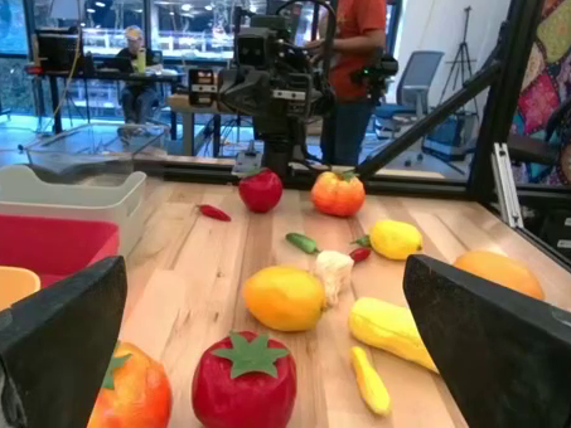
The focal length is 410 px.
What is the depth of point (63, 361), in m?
0.075
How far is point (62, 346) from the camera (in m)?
0.075
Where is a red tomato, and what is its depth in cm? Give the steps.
Pixel: (247, 402)
Edges: (193, 382), (295, 382)
Span in pixels = 295 - 193 = 102 px
Physical span ≈ 6.2 cm
Depth = focal length * physical span / span in pixels = 410 * 6.2 / 102 = 24.9 cm
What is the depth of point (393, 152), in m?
0.711
